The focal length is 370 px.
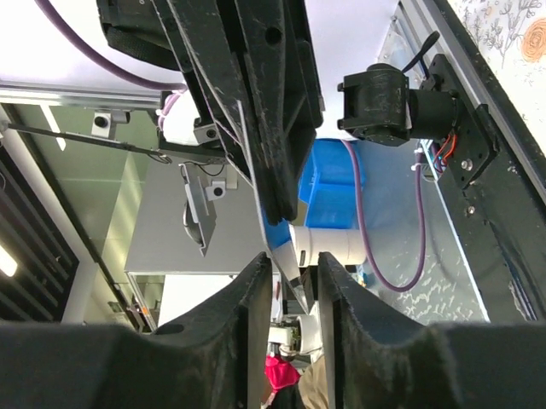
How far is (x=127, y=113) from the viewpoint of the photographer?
32.92 inches

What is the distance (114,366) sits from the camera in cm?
3.2

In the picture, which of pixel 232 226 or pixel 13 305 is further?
pixel 13 305

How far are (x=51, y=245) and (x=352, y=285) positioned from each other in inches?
170.13

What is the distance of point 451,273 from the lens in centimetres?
46.6

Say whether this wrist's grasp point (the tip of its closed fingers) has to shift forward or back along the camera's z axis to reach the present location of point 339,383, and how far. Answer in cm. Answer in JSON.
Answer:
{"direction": "back", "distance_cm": 8.7}

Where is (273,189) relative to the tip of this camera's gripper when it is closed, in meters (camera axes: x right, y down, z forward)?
(-0.009, -0.026, 0.012)

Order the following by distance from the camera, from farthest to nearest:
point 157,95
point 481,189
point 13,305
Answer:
point 13,305 > point 157,95 > point 481,189

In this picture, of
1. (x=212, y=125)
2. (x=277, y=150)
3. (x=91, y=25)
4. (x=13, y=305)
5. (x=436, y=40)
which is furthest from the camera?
(x=13, y=305)

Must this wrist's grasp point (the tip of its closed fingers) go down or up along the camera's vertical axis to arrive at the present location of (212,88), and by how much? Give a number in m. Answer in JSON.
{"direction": "up", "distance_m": 0.072}

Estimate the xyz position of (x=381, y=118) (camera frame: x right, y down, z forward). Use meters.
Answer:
(0.126, -0.099, 0.422)

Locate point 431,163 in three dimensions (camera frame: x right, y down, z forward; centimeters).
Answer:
(23.1, -6.0, 52.4)

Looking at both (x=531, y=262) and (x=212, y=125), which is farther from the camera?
(x=531, y=262)

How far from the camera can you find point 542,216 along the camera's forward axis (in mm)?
327

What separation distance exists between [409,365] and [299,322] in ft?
3.506

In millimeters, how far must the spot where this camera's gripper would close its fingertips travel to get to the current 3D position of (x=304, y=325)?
926

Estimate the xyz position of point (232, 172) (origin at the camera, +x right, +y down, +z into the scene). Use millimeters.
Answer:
(-100, -80, 935)

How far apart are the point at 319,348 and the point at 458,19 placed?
83.3 cm

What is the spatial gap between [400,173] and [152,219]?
2161 mm

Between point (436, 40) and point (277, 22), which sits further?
point (436, 40)

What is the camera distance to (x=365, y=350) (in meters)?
0.042

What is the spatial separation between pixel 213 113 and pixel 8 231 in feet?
11.998

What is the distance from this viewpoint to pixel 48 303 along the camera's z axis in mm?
3825

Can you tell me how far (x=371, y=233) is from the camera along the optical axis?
2.484 ft

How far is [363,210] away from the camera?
808mm

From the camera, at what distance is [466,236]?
434mm

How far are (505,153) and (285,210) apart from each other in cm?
33.2
